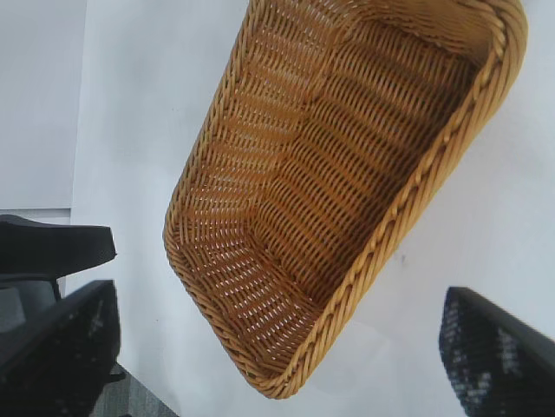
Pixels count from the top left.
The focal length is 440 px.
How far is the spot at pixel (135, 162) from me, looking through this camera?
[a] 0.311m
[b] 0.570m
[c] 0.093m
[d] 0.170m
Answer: b
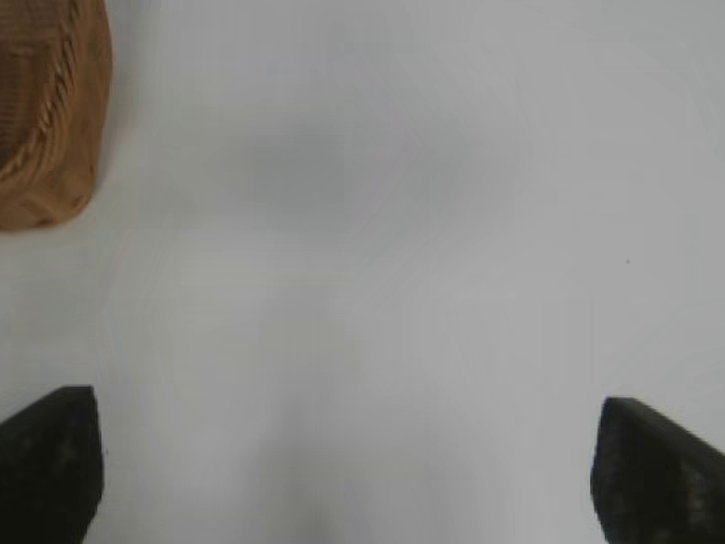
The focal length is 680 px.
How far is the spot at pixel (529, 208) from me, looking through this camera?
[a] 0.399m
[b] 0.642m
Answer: a
